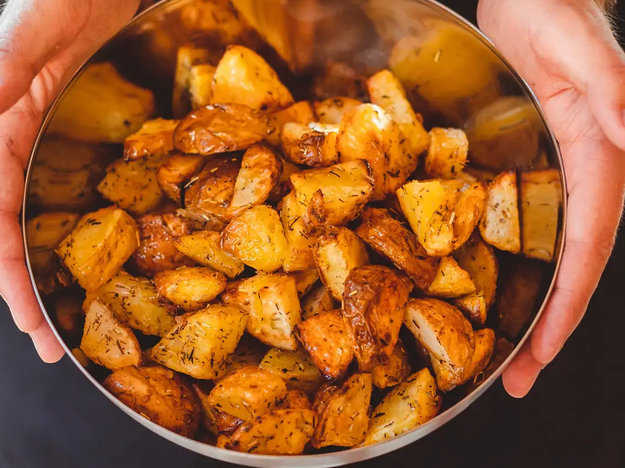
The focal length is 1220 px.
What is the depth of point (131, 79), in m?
0.53
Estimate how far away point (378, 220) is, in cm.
51.2
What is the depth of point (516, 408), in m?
0.60
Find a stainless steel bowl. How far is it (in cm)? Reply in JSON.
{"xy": [350, 41], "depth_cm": 54.4}
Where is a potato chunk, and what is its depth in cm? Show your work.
Pixel: (374, 312)
Edge pixels: (371, 369), (376, 265)
Size in pixels = sqrt((376 - 371)^2 + (369 - 265)^2) = 104 px
Real size ≈ 4.1 cm
Distance from the camera = focal length * real size / size in pixels = 1220 * 4.1 / 104 = 48.1 cm
